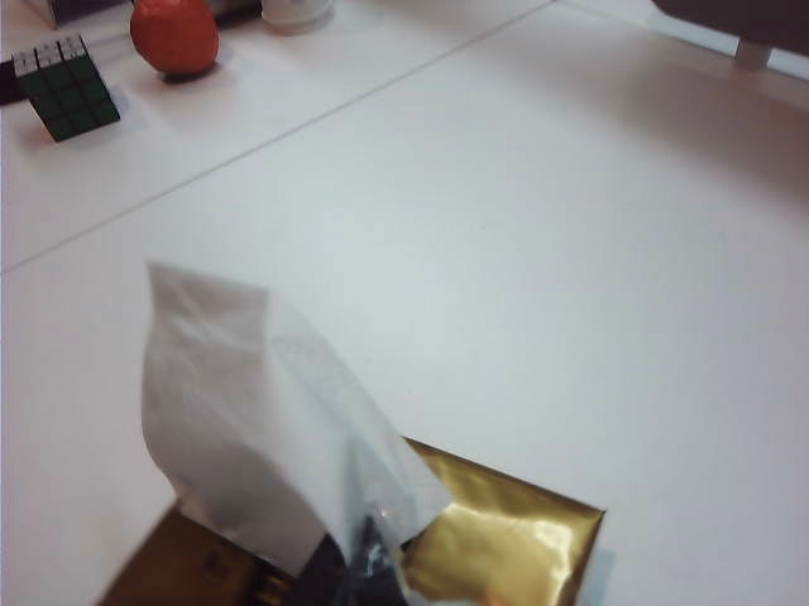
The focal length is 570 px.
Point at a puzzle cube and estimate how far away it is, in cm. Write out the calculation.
Position in the image: (66, 85)
Endpoints: (32, 104), (99, 72)
Size in pixels = sqrt((99 - 32)^2 + (104 - 72)^2) = 74 px
Real size ≈ 5.9 cm
Depth = focal length * real size / size in pixels = 570 * 5.9 / 74 = 45.4 cm
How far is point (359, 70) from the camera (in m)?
0.514
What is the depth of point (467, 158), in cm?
40.7
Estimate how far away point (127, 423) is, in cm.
29.2
